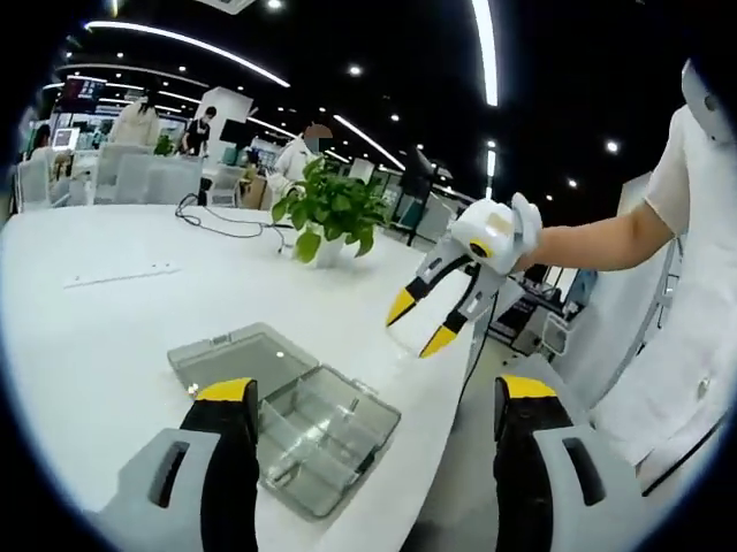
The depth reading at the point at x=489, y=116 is 2.75 m.
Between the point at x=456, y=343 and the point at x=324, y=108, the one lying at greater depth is the point at x=324, y=108.
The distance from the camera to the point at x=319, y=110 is 4.29 m.
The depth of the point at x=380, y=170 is 5.24 m.
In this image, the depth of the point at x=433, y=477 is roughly 0.20 m.
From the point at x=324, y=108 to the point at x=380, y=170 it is 1.95 m.
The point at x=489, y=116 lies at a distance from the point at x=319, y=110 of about 3.50 m.
